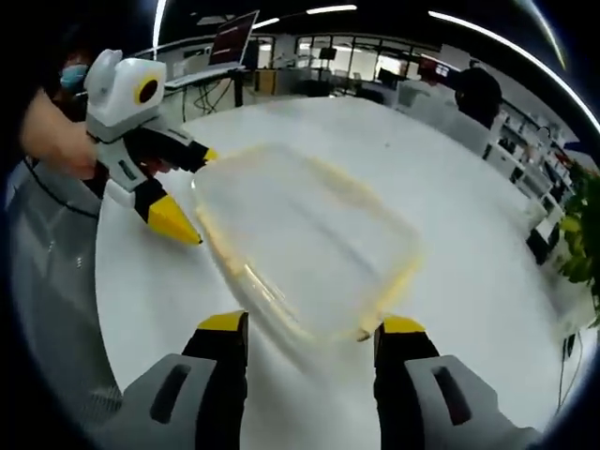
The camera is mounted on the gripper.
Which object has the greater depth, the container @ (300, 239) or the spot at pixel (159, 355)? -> The container @ (300, 239)
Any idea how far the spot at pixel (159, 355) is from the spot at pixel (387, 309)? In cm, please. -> 20.0 cm
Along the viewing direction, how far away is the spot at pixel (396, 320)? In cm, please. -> 9.0 cm
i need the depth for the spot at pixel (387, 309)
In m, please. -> 0.154 m
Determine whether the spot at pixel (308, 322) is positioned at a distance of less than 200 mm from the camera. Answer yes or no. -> Yes
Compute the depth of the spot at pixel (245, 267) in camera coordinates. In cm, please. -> 17.1 cm
